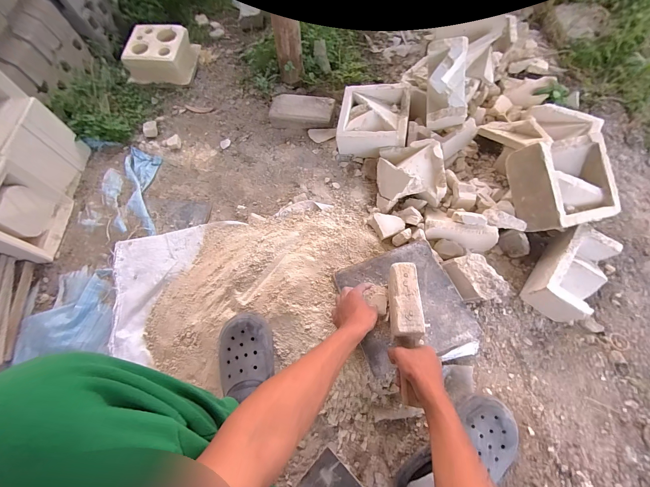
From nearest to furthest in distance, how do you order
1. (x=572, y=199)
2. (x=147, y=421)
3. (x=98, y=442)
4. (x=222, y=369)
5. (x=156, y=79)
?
1. (x=98, y=442)
2. (x=147, y=421)
3. (x=222, y=369)
4. (x=572, y=199)
5. (x=156, y=79)

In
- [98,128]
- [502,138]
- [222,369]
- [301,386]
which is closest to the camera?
[301,386]

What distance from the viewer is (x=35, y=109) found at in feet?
2.552

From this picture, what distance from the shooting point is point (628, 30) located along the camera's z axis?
920 millimetres

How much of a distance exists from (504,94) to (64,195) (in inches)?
55.53

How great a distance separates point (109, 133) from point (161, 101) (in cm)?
23.3

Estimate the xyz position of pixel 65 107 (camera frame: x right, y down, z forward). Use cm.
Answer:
(-83.3, -43.5, 89.7)

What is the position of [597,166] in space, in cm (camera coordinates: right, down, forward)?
(64.3, -18.1, 66.1)

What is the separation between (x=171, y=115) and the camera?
1.027 meters

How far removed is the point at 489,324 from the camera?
0.665 m

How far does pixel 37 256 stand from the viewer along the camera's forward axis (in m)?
0.764

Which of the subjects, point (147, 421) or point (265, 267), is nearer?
point (147, 421)

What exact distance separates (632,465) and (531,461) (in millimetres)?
189

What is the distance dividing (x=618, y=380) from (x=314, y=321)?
0.653 metres

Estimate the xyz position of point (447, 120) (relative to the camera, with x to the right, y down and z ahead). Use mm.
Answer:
(323, -325, 738)

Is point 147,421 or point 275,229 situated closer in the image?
point 147,421

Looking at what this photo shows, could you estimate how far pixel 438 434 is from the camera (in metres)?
0.363

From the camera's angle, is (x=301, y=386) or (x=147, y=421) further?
(x=301, y=386)

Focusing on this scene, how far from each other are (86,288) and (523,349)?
1.072 m

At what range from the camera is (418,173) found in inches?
29.00

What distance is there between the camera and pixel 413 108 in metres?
0.877

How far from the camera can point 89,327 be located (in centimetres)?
68.8

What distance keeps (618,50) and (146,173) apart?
1583 mm
